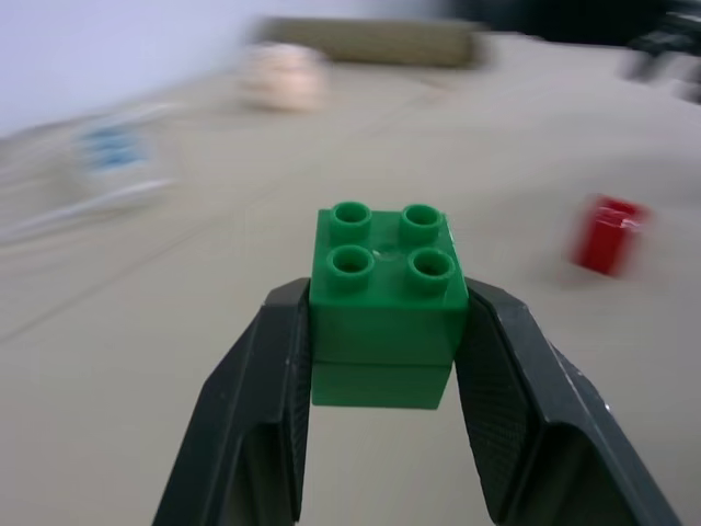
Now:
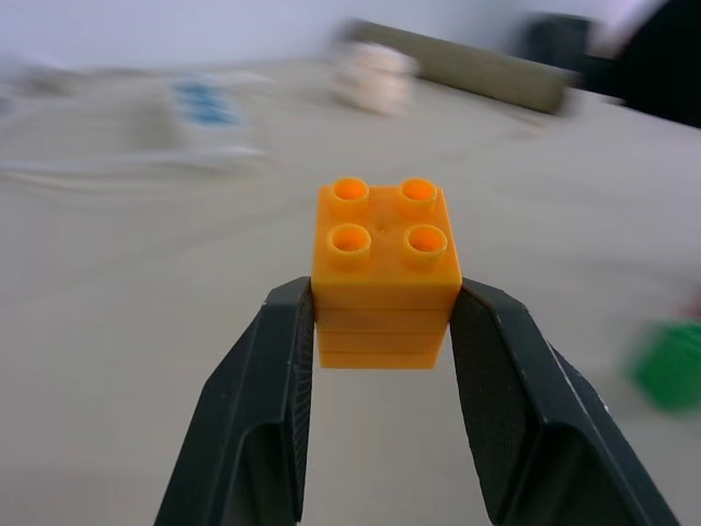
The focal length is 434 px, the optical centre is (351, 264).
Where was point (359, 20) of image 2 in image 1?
[261, 19]
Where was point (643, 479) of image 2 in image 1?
on the gripper
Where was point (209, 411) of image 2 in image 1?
on the gripper
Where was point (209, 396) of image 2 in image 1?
on the gripper
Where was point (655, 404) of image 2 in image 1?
hidden
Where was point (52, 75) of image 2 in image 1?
out of view
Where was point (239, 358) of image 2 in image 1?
on the gripper
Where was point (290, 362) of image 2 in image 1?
on the gripper
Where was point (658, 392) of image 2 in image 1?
hidden
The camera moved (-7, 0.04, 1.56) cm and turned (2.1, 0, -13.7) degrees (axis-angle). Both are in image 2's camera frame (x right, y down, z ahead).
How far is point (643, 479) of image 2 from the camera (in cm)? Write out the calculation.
Same point in image 1: it moves with the camera, so can't triangulate
Estimated depth ≈ 5.6 cm
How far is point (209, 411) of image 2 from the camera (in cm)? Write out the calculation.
Same point in image 1: it moves with the camera, so can't triangulate
Estimated depth ≈ 6.2 cm
